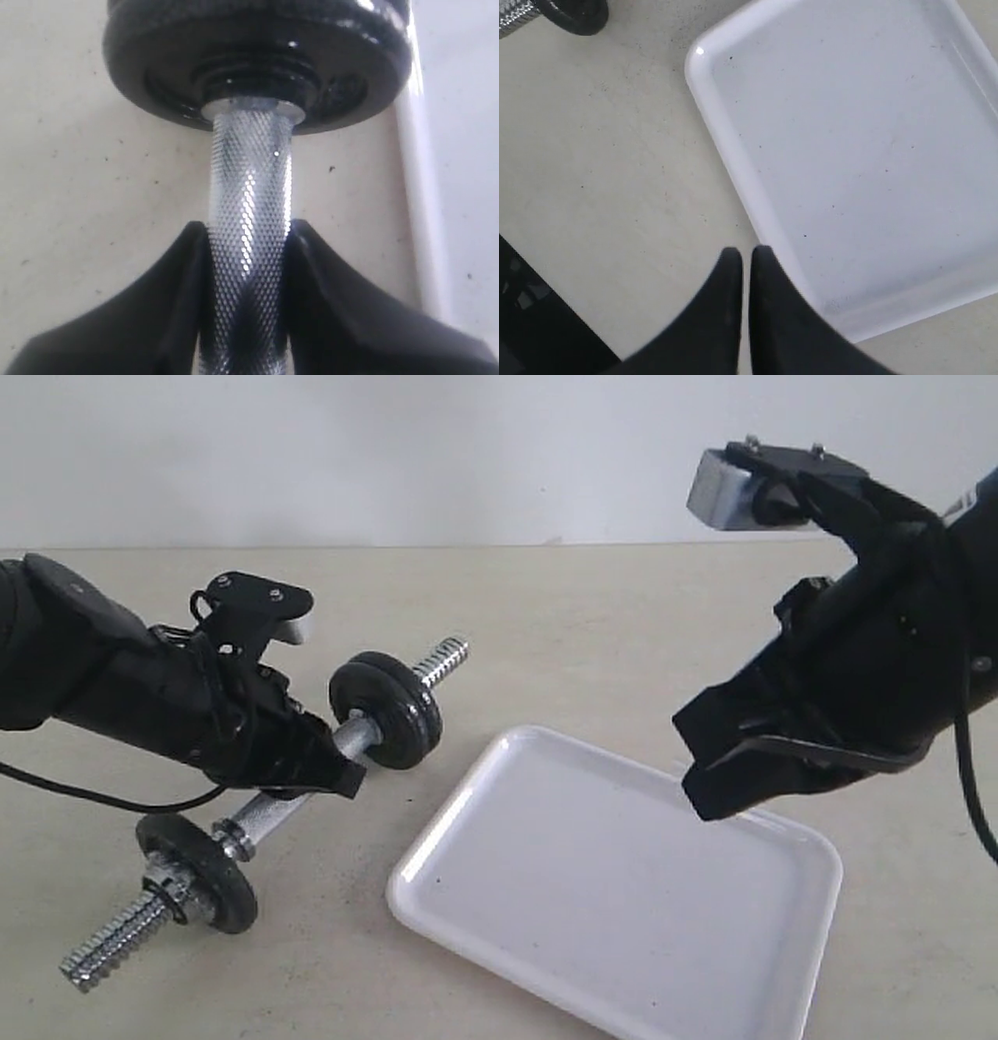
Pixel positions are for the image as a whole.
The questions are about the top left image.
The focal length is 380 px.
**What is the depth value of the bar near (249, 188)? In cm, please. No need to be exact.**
roughly 10 centimeters

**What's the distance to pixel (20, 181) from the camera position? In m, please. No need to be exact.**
roughly 0.17 meters

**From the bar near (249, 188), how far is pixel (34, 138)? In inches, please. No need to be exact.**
roughly 5 inches

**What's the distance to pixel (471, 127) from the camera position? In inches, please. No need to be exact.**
roughly 8 inches

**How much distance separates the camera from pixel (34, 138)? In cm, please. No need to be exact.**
roughly 18 centimeters

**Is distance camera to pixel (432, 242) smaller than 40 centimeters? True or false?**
true

